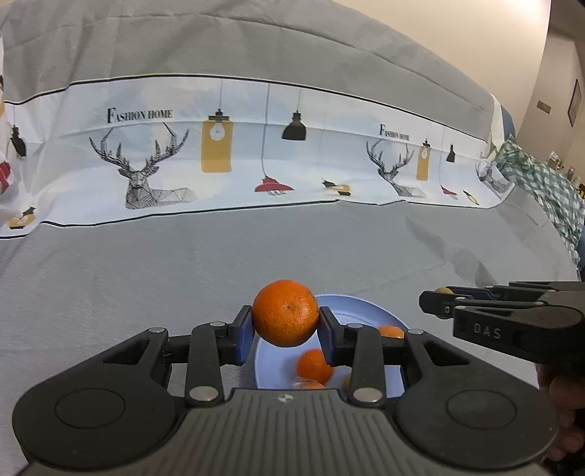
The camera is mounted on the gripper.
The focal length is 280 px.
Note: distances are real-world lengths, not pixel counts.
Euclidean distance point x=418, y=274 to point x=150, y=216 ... 18in.
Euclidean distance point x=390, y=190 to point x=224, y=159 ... 16in.
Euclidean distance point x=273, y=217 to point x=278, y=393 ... 17in.
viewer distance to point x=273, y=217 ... 19in.
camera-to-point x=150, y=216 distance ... 16in.
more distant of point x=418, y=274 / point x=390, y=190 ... Point x=390, y=190.
